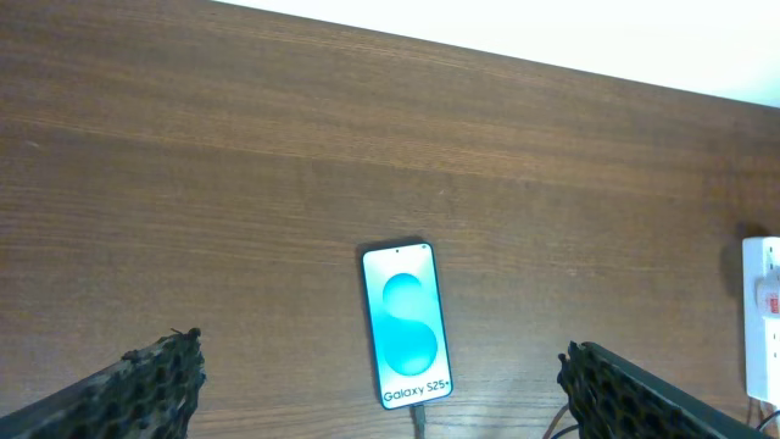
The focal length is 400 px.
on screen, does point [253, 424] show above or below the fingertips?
below
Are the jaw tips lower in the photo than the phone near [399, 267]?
yes
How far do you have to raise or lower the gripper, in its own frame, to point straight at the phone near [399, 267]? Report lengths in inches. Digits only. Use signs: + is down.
5.7
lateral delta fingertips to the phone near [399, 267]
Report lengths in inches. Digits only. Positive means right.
0.3
